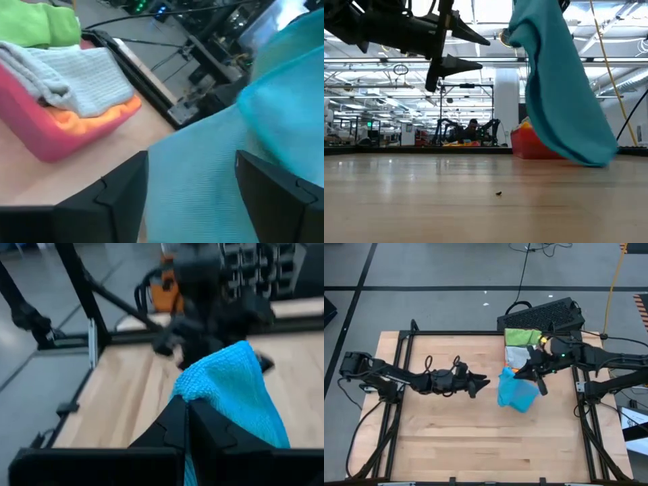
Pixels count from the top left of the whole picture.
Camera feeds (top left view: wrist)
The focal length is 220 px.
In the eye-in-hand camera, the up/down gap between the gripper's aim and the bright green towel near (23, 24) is 3 inches up.
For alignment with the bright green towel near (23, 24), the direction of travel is left.
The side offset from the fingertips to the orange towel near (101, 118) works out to 4 inches to the left.
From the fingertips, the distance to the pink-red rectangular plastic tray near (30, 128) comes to 9 inches.
